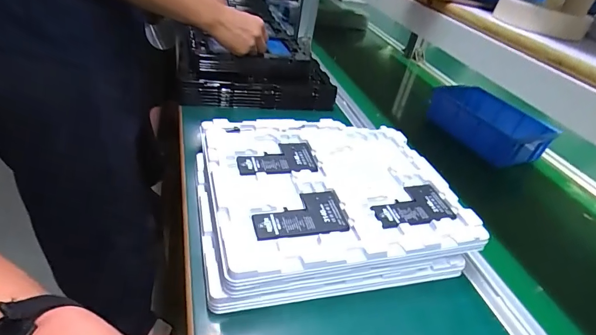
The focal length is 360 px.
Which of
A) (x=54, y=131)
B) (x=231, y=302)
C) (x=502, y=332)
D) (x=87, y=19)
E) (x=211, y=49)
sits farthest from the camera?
(x=211, y=49)

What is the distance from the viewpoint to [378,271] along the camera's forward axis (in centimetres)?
35.8

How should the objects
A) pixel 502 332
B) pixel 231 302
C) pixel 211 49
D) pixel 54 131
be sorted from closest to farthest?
1. pixel 231 302
2. pixel 502 332
3. pixel 54 131
4. pixel 211 49

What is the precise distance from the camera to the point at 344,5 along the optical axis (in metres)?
1.197

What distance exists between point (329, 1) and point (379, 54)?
0.398 m

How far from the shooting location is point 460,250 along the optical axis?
377 mm

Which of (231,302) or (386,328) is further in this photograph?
(386,328)

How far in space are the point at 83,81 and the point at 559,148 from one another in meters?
0.800

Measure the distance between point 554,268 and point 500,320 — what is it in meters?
0.293

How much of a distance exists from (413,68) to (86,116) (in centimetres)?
87.4

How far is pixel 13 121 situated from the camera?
0.566 m

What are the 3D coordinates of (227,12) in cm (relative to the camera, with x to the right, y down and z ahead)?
(-11.4, -25.2, 58.2)

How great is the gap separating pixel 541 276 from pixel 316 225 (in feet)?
1.502

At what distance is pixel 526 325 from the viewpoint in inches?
14.37

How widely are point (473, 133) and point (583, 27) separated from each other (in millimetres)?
264

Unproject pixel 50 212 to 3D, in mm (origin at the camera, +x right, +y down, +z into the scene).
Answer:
(-500, 90, 724)

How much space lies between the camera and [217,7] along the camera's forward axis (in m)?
0.608

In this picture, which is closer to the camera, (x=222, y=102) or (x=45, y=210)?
(x=222, y=102)

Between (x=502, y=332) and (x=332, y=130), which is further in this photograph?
(x=332, y=130)

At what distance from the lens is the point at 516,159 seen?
0.627 meters

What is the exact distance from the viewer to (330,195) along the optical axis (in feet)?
1.312

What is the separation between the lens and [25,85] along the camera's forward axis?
0.503 meters

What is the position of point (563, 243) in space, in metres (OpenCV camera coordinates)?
(0.420, 0.120, 0.566)
